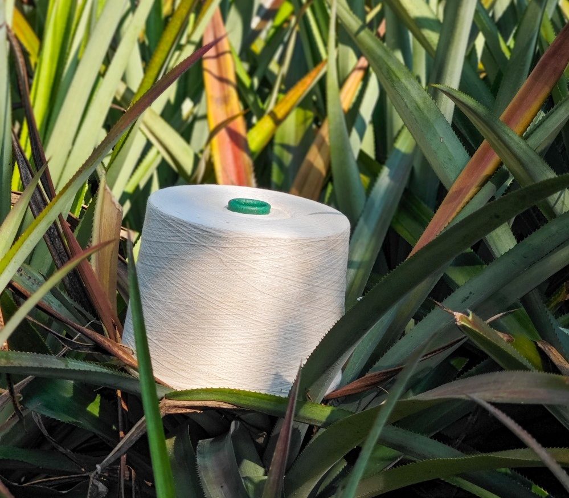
The spool of white thread — how wide is it in reality?
Options: 11 centimeters | 21 centimeters
Answer:
21 centimeters
6 centimeters wide hole, the orange dried leaf near (226, 109) pass or not
Options: Yes | No
Answer:
Yes
Camera-wise, the green leaf near (148, 391) or the spool of white thread, which is closer?
Options: the green leaf | the spool of white thread
Answer:
the green leaf
So how far away from us is the orange dried leaf near (226, 109) in this picture?
Options: 142 centimeters | 87 centimeters
Answer:
142 centimeters
